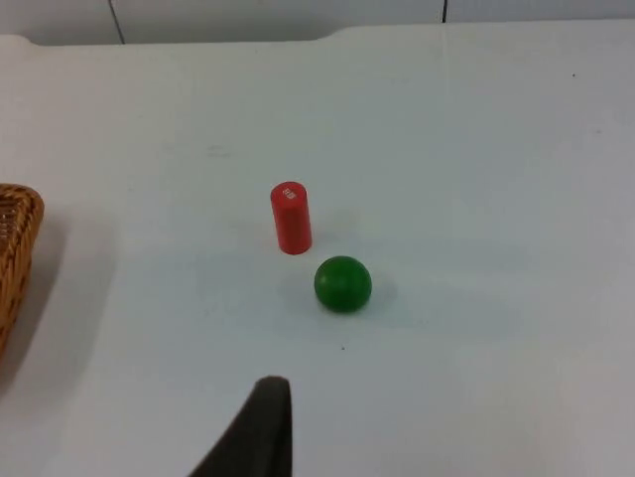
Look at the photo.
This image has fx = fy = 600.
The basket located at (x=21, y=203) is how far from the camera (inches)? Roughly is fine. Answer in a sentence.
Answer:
Along the camera's viewing axis, the basket located at (x=21, y=203) is 19 in out.
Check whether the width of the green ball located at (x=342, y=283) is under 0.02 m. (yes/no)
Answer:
no
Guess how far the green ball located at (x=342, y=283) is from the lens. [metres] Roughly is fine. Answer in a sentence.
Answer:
Seen from the camera, the green ball located at (x=342, y=283) lies at a depth of 0.44 m.
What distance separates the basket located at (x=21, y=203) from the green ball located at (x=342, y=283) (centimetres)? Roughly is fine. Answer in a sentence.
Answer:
The vector from the basket located at (x=21, y=203) to the green ball located at (x=342, y=283) has a length of 27 cm.
